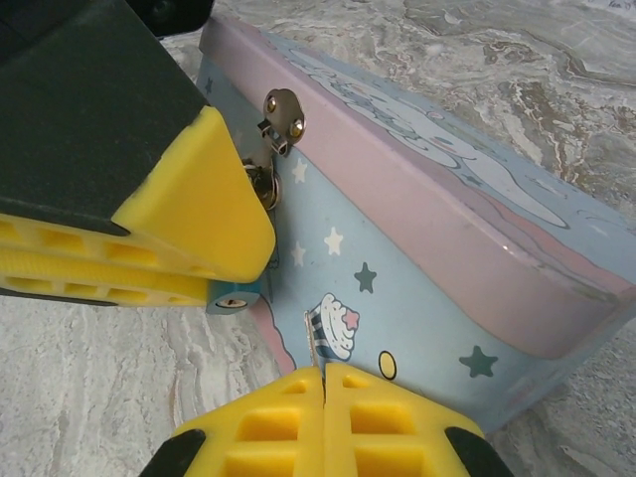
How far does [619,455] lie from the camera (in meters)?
0.153

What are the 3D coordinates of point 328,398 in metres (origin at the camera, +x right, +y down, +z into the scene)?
(0.002, 0.031, 0.074)

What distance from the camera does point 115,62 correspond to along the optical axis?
78 mm

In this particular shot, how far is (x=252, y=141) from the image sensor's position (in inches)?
4.90

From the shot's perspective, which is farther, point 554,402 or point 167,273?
point 554,402

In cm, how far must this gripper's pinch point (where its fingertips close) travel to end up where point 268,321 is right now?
4.0

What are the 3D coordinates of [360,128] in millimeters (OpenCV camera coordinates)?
(10, -26, 91)

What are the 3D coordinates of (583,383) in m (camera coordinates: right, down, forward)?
(0.118, 0.064, 0.172)

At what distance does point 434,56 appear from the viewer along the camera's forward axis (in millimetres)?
374

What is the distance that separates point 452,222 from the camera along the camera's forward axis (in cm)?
7.4

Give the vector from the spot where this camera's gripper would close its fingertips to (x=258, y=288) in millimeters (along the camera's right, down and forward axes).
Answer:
(-18, -22, 15)

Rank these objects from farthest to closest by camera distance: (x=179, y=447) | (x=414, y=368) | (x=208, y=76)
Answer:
1. (x=208, y=76)
2. (x=414, y=368)
3. (x=179, y=447)

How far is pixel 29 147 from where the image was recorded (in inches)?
2.54

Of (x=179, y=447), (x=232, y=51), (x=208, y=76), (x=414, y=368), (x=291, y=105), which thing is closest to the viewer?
(x=179, y=447)

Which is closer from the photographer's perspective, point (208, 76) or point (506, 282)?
point (506, 282)

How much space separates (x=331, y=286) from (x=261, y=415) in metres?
0.038

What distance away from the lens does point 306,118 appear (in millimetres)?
103

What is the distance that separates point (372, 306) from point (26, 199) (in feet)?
0.228

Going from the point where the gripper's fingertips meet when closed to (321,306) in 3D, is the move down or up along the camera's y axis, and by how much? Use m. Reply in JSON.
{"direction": "up", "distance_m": 0.017}

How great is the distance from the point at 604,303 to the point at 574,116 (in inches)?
11.35

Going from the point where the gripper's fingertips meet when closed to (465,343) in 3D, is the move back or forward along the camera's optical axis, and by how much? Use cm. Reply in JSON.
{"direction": "back", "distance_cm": 2.0}

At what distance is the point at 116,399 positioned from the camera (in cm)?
19.7

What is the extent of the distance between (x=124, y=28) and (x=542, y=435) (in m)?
0.202

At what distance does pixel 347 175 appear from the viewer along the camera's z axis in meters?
0.094

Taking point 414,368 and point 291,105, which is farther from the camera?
point 291,105

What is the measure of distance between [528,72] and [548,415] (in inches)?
11.48

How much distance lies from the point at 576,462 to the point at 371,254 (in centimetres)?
14.0
